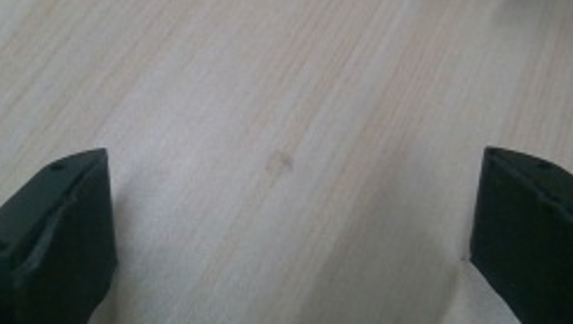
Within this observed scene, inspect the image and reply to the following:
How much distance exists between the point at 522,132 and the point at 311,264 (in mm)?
65

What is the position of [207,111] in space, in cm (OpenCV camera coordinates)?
(-1.9, -1.2, 12.0)

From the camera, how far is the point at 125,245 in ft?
0.344

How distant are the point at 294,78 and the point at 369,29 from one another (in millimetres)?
27

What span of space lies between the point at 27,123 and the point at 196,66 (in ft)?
0.137

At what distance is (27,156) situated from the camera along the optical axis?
0.109 metres

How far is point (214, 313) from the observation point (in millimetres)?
103

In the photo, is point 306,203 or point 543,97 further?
point 543,97

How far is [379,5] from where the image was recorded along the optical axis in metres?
0.141

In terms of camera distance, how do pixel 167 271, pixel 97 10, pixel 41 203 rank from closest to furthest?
pixel 41 203
pixel 167 271
pixel 97 10

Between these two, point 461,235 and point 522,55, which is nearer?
point 461,235

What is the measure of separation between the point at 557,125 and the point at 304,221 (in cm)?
7.1

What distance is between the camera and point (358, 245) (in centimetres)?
11.3

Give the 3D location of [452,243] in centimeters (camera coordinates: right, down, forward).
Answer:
(3.7, 1.8, 11.7)

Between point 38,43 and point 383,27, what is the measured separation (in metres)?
0.089

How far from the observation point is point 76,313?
74 millimetres

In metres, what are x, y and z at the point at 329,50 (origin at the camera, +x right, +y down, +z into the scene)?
(0.011, -0.029, 0.132)

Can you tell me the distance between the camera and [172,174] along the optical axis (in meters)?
0.113

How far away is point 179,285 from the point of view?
104 millimetres

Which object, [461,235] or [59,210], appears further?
[461,235]

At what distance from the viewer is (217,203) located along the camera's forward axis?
0.112 m

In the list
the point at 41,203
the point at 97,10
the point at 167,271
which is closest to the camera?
the point at 41,203
